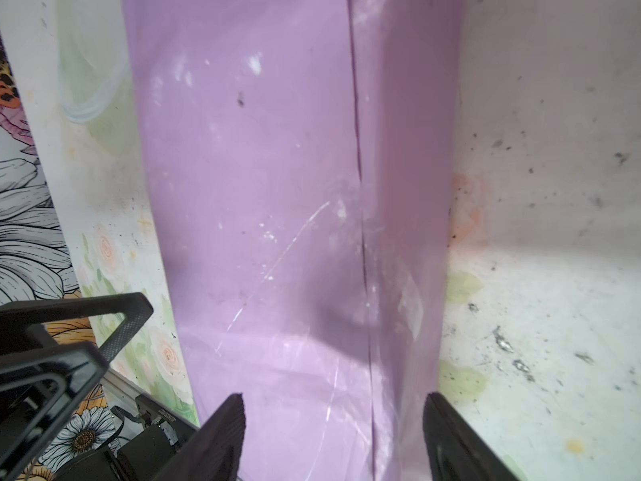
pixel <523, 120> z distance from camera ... 5 in
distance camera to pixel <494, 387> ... 6 in
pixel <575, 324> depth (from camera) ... 5 in
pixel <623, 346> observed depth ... 4 in
